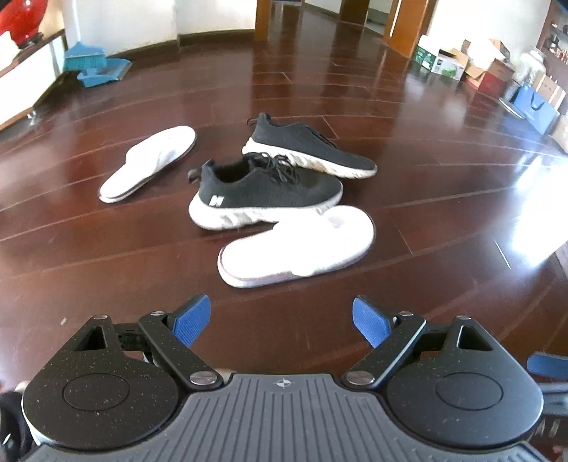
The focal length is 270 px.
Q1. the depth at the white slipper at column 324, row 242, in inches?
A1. Around 17.3 in.

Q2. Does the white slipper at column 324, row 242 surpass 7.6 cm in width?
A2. yes

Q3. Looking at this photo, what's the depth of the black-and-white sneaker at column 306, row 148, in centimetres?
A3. Estimated at 50.3 cm.

